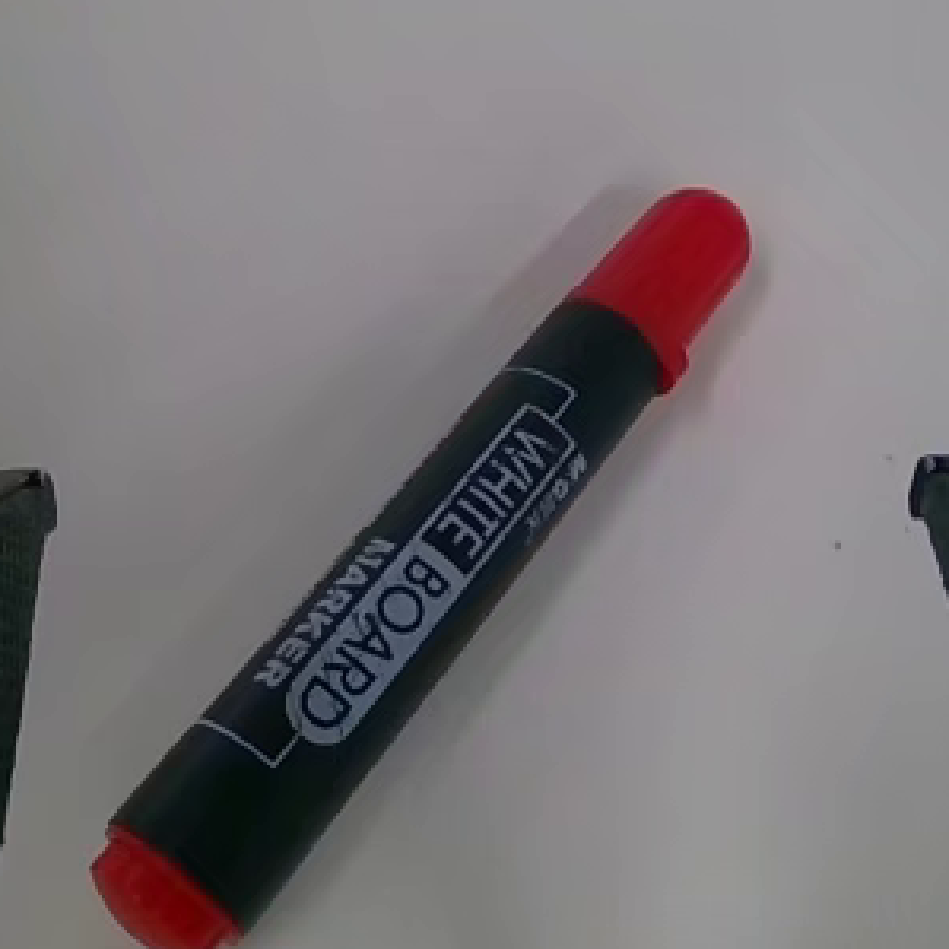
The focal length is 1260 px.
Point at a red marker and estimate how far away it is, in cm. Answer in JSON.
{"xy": [239, 801], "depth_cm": 13.9}
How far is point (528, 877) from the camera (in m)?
0.15
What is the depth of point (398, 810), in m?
0.15
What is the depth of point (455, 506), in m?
0.16
